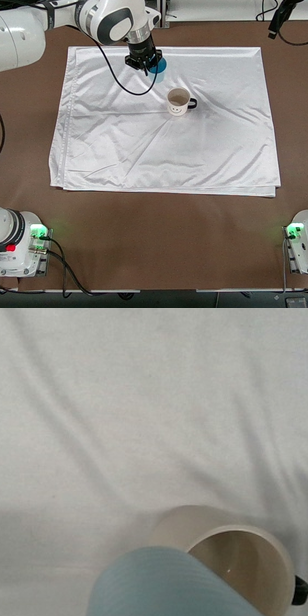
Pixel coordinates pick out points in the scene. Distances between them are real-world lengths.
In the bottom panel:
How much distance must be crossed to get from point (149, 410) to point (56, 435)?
0.257 feet

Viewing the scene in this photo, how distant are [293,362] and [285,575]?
0.176 m

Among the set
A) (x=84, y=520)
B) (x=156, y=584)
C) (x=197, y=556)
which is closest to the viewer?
(x=156, y=584)

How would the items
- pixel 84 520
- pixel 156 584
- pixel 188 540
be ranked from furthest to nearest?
pixel 84 520 > pixel 188 540 > pixel 156 584

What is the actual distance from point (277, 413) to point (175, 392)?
91mm

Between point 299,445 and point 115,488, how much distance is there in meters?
0.165

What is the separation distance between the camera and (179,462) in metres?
0.363

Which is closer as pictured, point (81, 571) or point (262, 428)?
point (81, 571)

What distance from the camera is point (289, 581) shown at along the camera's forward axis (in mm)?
329

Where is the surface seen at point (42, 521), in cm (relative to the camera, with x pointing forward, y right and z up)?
(34.2, -9.3, -4.9)

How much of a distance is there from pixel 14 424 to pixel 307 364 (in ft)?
0.813

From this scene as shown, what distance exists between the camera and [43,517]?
1.122 feet

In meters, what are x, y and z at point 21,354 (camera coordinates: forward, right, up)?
(0.327, -0.102, 0.082)

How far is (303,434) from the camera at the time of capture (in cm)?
38.5

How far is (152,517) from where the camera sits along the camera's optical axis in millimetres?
363

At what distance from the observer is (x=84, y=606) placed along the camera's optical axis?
0.358 meters

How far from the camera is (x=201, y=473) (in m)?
0.368

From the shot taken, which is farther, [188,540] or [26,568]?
[26,568]

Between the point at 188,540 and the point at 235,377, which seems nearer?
the point at 188,540

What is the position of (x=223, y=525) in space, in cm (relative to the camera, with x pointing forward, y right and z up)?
(28.8, 4.6, -4.3)

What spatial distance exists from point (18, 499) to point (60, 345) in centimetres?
12.5

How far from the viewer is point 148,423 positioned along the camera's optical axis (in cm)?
35.4

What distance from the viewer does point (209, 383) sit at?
362mm
